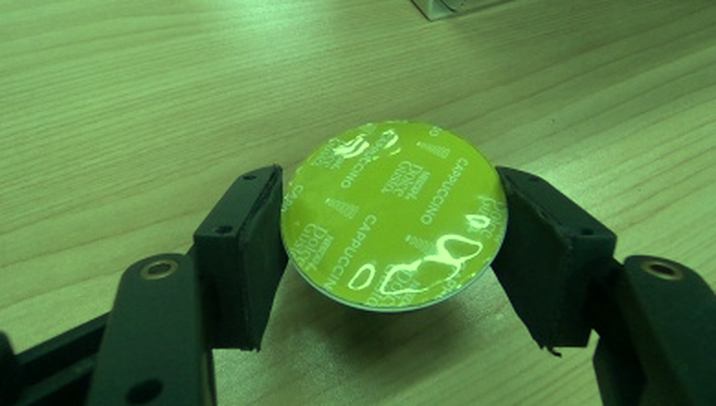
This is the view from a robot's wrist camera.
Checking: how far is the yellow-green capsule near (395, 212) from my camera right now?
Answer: 88 millimetres
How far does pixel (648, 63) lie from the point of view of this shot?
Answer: 178 millimetres
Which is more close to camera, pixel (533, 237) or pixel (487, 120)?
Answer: Pixel (533, 237)
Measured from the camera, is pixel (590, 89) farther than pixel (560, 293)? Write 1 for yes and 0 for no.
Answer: 1
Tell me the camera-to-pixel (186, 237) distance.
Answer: 128 millimetres
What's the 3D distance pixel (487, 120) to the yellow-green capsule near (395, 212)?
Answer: 89 millimetres
